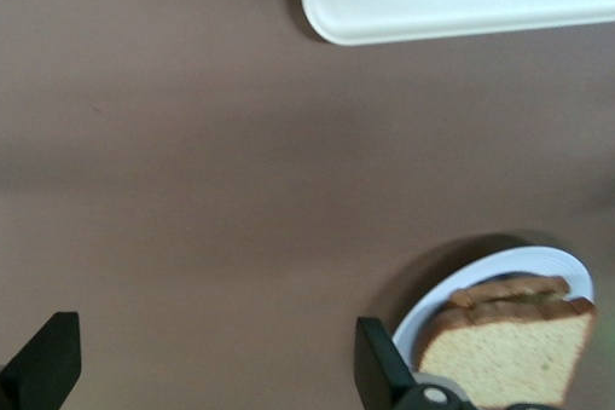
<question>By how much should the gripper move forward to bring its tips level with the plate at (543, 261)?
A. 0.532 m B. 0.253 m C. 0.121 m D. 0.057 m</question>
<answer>B</answer>
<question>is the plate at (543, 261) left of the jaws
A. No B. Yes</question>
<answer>A</answer>
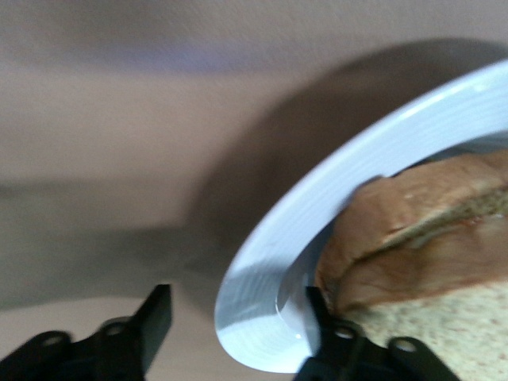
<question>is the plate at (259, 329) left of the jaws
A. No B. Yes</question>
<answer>A</answer>
